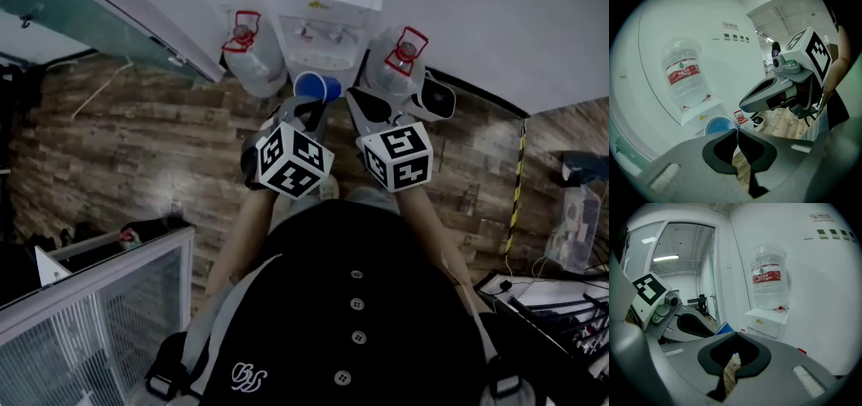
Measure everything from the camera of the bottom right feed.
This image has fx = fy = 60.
How far is the red label at <767, 278> from me, looking through this camera (metres)? Format: JSON
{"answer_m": 0.303}
Can you measure the office chair at <702, 304> to the red label at <767, 278> (metres)? Format: JSON
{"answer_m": 3.124}
Can you tell how far the office chair at <702, 304> is from the camera (metres)? Format: JSON
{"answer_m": 2.776}
